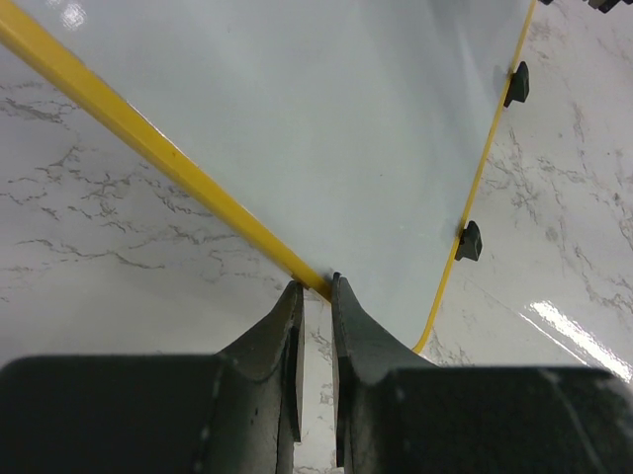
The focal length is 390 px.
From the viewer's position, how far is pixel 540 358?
0.29 m

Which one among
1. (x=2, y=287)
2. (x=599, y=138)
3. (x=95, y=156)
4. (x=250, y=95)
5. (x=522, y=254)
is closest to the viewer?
(x=250, y=95)

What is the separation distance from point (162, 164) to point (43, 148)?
6.35 inches

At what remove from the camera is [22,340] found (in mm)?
185

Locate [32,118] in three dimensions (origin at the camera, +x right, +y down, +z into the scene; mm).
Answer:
(-155, -64, 205)

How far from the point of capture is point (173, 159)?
9.1cm

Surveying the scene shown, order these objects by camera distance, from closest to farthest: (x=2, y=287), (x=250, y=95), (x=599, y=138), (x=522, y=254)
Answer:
(x=250, y=95), (x=2, y=287), (x=522, y=254), (x=599, y=138)

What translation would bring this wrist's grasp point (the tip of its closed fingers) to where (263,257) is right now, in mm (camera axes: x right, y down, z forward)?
(-33, -7, 84)

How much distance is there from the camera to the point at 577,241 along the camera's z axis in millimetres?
327

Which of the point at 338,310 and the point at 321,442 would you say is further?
the point at 321,442

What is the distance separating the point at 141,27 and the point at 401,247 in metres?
0.14

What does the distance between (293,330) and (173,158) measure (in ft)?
0.17

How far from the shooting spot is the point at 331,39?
0.14 meters

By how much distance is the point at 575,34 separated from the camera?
38.5 cm

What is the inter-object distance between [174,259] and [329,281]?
107mm

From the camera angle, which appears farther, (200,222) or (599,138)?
(599,138)

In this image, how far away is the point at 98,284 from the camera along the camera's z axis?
201 mm

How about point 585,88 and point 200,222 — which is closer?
point 200,222

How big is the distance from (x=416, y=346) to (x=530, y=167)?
0.20 meters

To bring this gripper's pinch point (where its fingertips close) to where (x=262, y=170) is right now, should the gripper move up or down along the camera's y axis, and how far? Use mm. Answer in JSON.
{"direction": "up", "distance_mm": 39}

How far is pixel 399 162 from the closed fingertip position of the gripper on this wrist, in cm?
7.5

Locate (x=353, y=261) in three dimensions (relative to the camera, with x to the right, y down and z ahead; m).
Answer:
(0.013, 0.010, 0.163)

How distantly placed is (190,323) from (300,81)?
0.14 m

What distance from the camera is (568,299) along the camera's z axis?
31.1 cm

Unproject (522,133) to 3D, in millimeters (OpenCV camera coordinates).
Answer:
(172, -90, 330)

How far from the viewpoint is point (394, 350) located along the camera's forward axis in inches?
3.41

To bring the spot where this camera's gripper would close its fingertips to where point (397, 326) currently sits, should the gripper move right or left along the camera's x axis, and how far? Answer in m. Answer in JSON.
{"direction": "right", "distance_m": 0.041}
